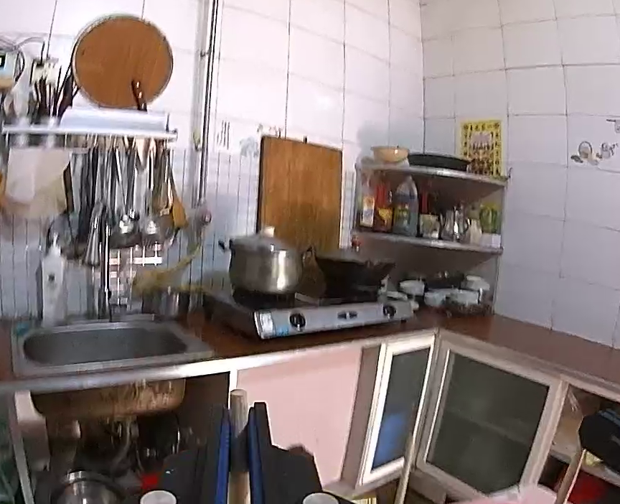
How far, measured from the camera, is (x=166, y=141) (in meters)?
1.503

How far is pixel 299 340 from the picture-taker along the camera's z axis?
1.306 metres

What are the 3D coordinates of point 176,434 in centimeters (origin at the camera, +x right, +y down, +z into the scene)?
(-44.5, 61.5, 136.4)

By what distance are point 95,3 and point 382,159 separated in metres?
1.407

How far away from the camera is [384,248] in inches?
87.80

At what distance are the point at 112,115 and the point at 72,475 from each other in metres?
1.179

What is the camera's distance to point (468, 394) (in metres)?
1.587

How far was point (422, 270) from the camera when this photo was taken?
2357 millimetres

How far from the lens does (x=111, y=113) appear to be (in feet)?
4.451

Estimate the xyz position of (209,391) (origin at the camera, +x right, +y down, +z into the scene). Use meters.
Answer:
(-0.275, 0.388, 1.173)

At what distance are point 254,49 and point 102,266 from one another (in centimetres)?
107.0

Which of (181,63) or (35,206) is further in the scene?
(181,63)

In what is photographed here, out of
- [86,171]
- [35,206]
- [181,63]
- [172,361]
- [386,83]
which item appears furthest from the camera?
[386,83]

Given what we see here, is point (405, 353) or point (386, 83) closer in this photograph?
point (405, 353)

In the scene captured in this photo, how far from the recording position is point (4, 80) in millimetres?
1101

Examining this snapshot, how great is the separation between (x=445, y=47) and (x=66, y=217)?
84.89 inches

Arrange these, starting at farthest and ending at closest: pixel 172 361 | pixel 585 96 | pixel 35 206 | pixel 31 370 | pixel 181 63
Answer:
pixel 585 96 → pixel 181 63 → pixel 35 206 → pixel 172 361 → pixel 31 370

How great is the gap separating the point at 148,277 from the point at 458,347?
46.35 inches

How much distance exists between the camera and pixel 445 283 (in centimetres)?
216.9

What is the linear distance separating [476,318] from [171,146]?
1.481m

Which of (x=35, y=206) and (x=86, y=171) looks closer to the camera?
(x=35, y=206)

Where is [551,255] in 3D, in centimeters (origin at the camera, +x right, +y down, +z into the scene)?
(114.3, -1.5, 187.2)

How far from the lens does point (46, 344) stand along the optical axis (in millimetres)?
1042
